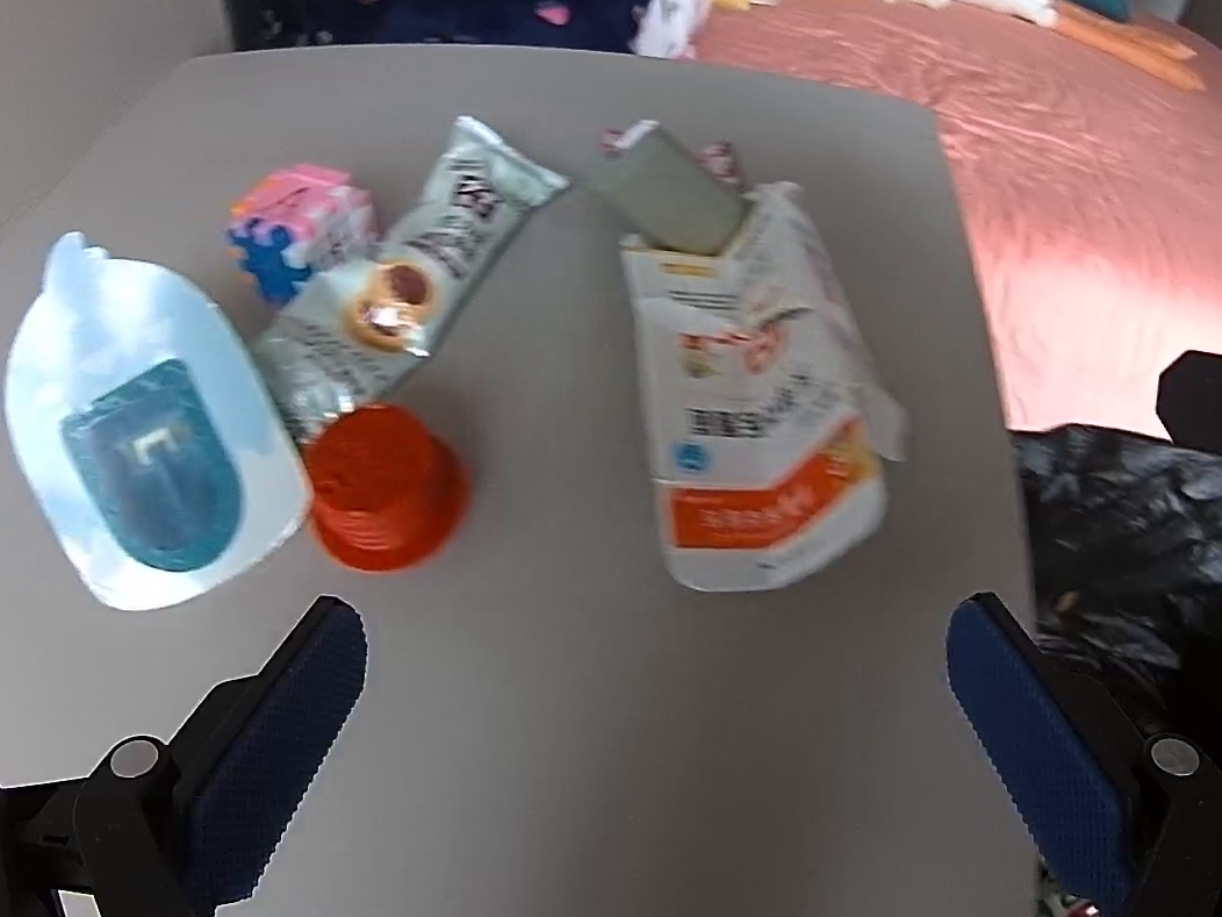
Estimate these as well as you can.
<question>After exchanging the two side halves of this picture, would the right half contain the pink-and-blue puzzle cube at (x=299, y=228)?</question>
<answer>yes</answer>
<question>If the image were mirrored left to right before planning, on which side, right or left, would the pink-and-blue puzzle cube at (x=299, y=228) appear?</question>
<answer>right</answer>
